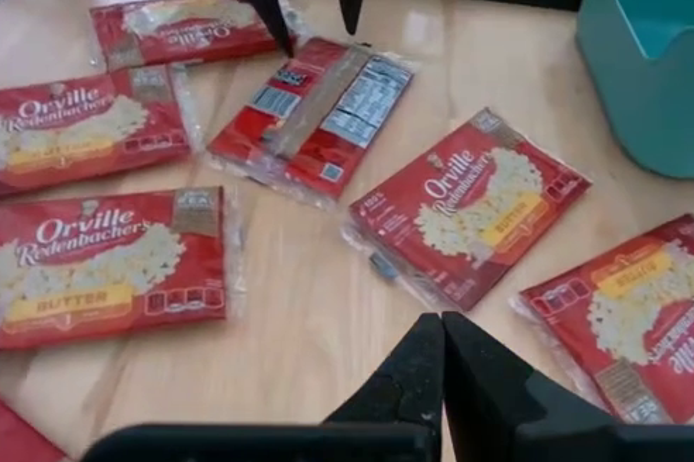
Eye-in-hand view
How far must you still advance to be level with the red popcorn bag near x=295, y=141?
Answer: 24.9 cm
how far is the red packet near x=100, y=265 in front of gripper along the direction its pointing
Answer: 14.4 cm
Looking at the wrist camera feed, what's the up/down separation between the red popcorn bag near x=295, y=141 and the gripper's pointing line?
Answer: 1.3 cm up
Left or right: which way must the jaws travel to line up with the red packet near x=100, y=265?
Answer: Left
How far do I need to slide sideways to line up with the red popcorn bag near x=295, y=141?
Answer: 8.3 cm left
